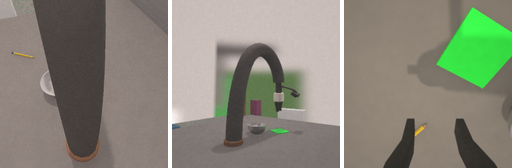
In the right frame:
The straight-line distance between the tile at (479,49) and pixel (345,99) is 244 millimetres.
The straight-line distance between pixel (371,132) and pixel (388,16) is 237 millimetres.
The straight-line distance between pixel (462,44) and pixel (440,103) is 110 millimetres.
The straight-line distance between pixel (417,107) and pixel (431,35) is 133 millimetres.
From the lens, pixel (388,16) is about 198 millimetres away.
